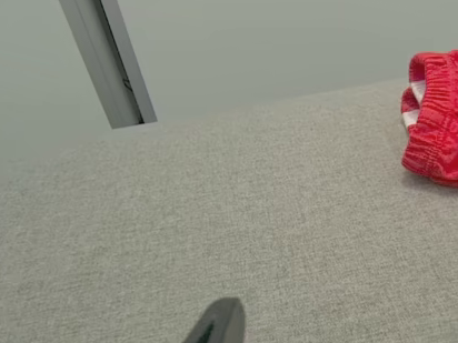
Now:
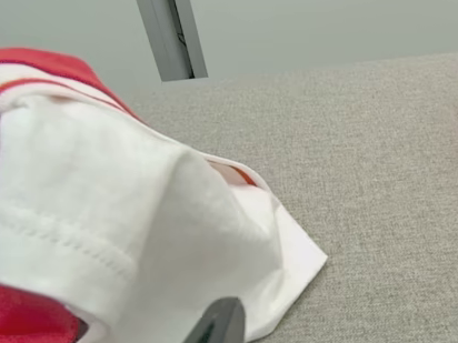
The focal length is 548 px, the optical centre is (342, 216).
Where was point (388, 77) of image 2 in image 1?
[327, 109]
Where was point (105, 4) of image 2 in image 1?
[50, 58]
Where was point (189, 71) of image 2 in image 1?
[138, 117]
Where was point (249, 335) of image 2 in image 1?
out of view
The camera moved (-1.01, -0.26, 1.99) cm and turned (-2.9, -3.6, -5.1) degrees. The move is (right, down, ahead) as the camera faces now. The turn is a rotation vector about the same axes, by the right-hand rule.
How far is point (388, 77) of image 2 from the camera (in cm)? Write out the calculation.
Same point in image 1: (327, 109)
Lens distortion: small
Without the rotation = (327, 109) rotated by (2.9, 3.6, 5.1) degrees = (372, 80)
Disparity in x = 372 - 388 = -16 px
Pixels from centre = 372 - 342 = 30 px
Depth = (focal length * move right - pixels from centre * move ahead) / disparity = (548 * (-1.01) - 30 * 1.99) / (-16) = (-553.48 - 59.7) / (-16) = -613.18 / (-16) = 38.3 cm
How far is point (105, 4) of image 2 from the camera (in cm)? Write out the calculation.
Same point in image 1: (50, 58)
Lens distortion: small
Without the rotation = (50, 58) rotated by (2.9, 3.6, 5.1) degrees = (104, 9)
Disparity in y = 9 - 4 = 5 px, too small to triangulate
Estimated depth ~ 66.9 cm
